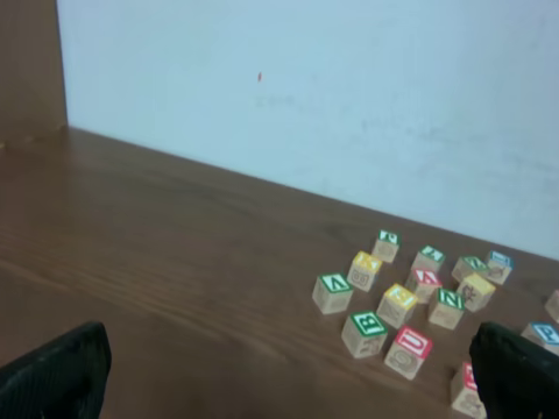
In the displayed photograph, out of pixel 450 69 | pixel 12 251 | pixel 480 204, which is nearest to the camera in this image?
pixel 12 251

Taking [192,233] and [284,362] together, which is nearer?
[284,362]

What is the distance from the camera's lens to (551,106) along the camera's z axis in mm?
513

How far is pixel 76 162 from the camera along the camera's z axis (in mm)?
596

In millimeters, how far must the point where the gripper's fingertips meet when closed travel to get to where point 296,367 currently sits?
268

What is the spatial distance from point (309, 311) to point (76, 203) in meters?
0.336

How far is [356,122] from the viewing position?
584 mm

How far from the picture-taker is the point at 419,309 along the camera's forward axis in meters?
0.438

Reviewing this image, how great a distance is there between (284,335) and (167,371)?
113 mm

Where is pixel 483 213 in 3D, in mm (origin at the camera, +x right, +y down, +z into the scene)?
(331, 7, 602)

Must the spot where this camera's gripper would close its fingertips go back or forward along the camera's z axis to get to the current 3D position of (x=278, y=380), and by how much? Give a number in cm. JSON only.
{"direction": "forward", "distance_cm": 23.0}

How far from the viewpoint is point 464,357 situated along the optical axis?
383 mm

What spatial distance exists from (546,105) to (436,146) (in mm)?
153

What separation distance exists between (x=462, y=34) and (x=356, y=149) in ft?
0.698

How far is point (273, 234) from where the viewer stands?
520 millimetres

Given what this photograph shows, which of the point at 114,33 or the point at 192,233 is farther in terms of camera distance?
the point at 114,33

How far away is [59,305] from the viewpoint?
353 mm

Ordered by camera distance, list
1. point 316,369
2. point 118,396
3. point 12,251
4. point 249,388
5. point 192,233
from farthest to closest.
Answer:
point 192,233 > point 12,251 > point 316,369 > point 249,388 > point 118,396

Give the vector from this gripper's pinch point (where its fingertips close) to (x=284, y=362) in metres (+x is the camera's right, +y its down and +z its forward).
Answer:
(0.004, 0.105, 0.247)

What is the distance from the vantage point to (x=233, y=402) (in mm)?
302

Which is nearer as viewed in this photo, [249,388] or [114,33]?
[249,388]

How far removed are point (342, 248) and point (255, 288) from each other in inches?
6.06

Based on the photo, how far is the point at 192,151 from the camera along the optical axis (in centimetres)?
67.0

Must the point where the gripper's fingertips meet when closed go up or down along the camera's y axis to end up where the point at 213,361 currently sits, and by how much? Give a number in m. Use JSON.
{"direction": "down", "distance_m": 0.099}

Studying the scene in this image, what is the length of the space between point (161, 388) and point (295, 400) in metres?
0.109

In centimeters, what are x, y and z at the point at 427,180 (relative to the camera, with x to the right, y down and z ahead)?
(23.8, -4.6, 59.9)

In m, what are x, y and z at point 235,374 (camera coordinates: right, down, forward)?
(-0.037, 0.141, 0.324)
